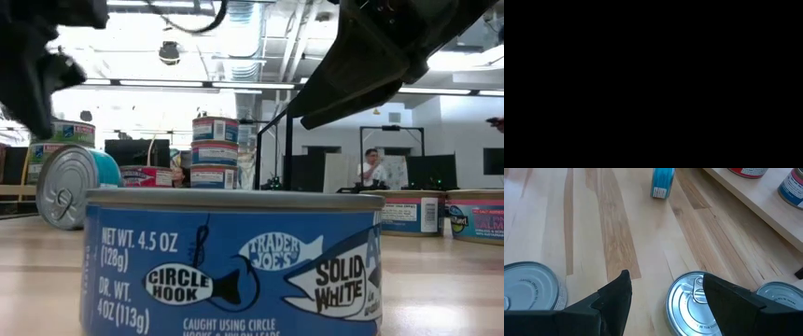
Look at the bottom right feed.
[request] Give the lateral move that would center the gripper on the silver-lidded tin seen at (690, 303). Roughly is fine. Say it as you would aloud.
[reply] Right by three centimetres.
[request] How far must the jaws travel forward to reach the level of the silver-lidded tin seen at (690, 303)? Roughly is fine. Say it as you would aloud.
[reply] Four centimetres.
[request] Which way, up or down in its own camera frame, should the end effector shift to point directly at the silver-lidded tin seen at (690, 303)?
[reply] Down.
